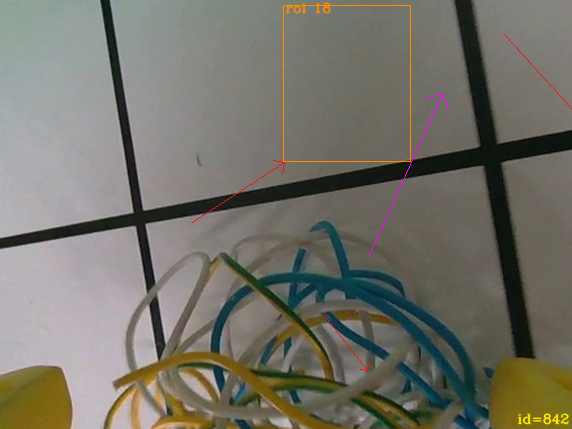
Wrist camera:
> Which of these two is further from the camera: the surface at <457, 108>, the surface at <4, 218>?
the surface at <4, 218>
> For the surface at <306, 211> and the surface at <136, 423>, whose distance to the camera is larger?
the surface at <136, 423>
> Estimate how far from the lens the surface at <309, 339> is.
roughly 0.122 m
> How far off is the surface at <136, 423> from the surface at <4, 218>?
roughly 0.088 m
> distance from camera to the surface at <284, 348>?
roughly 0.132 m
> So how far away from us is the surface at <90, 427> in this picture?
roughly 0.172 m
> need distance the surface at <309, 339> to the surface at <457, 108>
roughly 0.063 m
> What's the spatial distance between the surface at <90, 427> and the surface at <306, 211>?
roughly 0.109 m
